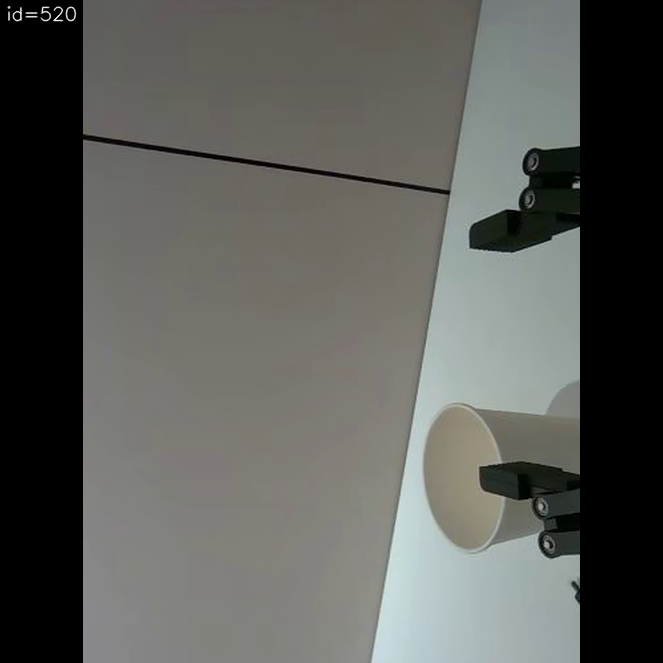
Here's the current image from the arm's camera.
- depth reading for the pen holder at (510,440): 28.3 centimetres
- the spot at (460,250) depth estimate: 52.1 centimetres
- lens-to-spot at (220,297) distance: 48.5 centimetres
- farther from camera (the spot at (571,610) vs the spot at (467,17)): the spot at (467,17)
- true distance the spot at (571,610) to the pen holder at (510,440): 17.7 centimetres
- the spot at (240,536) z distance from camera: 55.0 centimetres
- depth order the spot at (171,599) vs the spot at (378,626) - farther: the spot at (378,626)
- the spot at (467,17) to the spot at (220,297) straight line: 34.6 centimetres
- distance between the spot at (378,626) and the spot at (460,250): 46.7 centimetres
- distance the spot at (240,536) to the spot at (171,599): 9.9 centimetres
